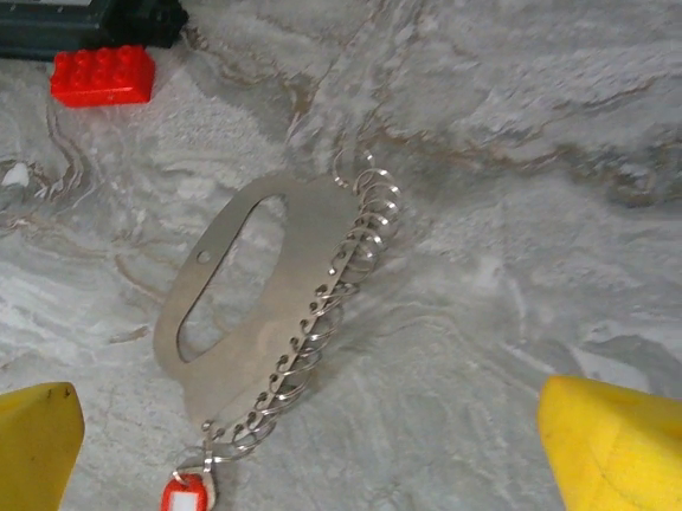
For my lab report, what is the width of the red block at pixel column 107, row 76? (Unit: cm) 3.5 cm.
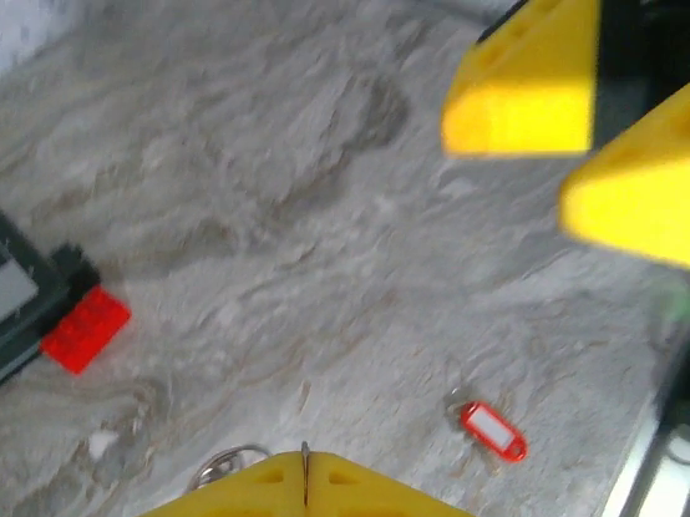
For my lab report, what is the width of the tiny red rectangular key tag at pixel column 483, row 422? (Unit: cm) 2.3 cm.
